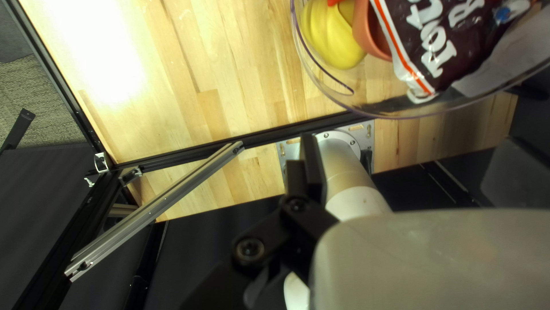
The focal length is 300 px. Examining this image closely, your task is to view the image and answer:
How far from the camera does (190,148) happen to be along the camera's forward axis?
553mm

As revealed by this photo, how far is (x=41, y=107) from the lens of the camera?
1.430 m

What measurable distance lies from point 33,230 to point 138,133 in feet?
2.501

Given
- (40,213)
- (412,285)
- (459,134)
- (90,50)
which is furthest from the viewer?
(40,213)

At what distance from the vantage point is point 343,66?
1.159ft

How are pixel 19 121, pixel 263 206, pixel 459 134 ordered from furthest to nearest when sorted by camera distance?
pixel 19 121
pixel 263 206
pixel 459 134

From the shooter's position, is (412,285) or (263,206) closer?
(412,285)

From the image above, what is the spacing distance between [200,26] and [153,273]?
64.8cm

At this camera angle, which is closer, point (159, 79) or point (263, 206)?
point (159, 79)

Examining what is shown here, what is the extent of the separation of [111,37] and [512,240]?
0.508 meters

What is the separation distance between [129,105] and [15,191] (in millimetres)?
1073

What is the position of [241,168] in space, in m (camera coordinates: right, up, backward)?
(-0.060, -0.029, -0.592)

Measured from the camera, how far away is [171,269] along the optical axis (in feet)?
2.629

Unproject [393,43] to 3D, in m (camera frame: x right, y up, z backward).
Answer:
(0.110, 0.100, -0.277)

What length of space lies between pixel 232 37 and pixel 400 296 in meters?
0.459

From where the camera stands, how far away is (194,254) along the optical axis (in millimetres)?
829

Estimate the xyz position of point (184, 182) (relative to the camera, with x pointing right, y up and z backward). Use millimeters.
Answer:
(-134, -44, -465)

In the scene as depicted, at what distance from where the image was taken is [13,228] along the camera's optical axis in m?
1.010

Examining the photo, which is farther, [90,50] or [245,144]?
[245,144]

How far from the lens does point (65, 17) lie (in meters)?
0.422

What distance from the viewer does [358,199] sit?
39.8 cm

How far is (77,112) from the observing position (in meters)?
0.498

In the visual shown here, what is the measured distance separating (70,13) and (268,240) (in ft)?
1.577
